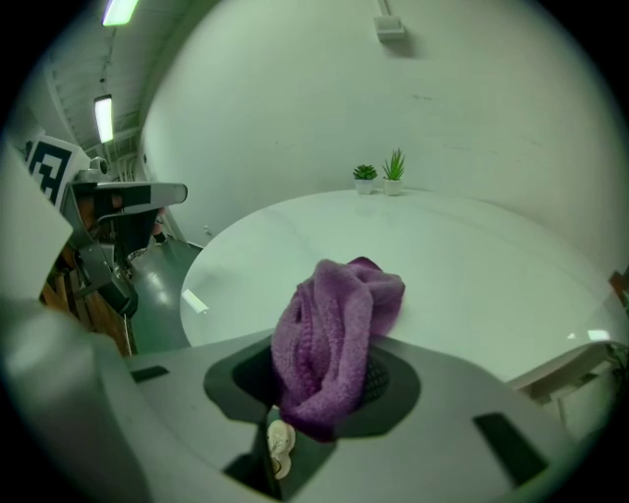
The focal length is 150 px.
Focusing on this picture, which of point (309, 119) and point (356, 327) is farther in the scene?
point (309, 119)

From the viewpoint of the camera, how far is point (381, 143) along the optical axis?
41.9 cm

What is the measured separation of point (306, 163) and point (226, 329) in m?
0.649

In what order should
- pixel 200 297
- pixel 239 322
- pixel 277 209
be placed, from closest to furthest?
pixel 239 322 < pixel 200 297 < pixel 277 209

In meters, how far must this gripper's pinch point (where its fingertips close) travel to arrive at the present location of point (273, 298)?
0.068

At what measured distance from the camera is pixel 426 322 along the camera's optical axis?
0.359 feet

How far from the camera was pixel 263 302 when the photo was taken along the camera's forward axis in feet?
0.516

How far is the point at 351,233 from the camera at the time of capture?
25.2cm

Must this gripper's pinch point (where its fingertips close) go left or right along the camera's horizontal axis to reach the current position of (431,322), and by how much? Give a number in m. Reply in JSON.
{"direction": "right", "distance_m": 0.112}

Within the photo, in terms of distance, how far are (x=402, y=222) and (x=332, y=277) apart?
24.5cm

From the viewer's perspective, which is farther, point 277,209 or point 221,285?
point 277,209

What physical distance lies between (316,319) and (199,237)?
2240 millimetres

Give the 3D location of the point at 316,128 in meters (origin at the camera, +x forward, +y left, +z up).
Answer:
(0.475, -0.004, 0.485)

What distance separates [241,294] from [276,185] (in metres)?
0.680

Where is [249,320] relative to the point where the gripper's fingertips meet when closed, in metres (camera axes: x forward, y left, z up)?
(0.033, 0.062, -0.017)

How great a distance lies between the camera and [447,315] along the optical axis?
0.354ft

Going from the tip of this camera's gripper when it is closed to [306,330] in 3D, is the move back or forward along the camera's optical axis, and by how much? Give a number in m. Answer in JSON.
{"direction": "back", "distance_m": 0.030}

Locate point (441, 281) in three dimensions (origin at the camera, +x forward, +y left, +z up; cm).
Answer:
(14.1, -14.6, -3.2)

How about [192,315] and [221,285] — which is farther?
[221,285]

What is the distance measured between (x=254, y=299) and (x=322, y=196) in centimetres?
39.4

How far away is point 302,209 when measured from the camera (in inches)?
15.28

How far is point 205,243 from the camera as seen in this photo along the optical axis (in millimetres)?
1657

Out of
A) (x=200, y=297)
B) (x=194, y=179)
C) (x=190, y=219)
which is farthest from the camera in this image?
(x=190, y=219)

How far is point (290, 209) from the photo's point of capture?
401mm

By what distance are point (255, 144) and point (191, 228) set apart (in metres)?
1.758

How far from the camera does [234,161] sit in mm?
737

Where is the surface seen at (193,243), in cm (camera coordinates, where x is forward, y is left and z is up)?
(196.6, 194.5, 16.5)
